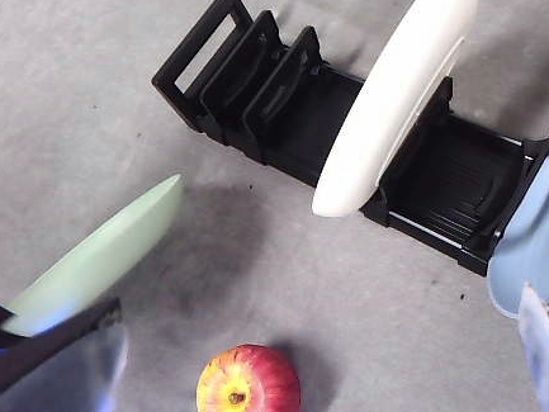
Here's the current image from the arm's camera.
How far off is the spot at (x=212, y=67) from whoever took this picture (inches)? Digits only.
21.8
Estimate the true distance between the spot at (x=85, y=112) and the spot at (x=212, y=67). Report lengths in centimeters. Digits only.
17.0
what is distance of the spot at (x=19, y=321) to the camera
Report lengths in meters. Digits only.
0.390
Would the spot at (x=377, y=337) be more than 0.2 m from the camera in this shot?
yes
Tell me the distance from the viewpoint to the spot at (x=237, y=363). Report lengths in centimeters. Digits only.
40.5
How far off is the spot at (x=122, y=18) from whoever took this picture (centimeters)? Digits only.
68.4
